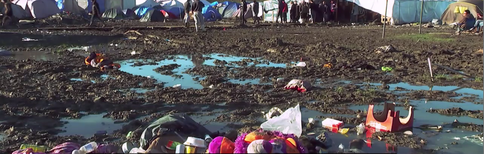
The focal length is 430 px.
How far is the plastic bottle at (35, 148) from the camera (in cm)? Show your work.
Endpoints: (19, 146), (47, 149)
Real size ≈ 23.9 cm
Size in the image = √((47 − 19)² + (149 − 146)²) = 28 px
Depth = focal length × real size ÷ size in the image = 430 × 23.9 ÷ 28 = 367.0 cm
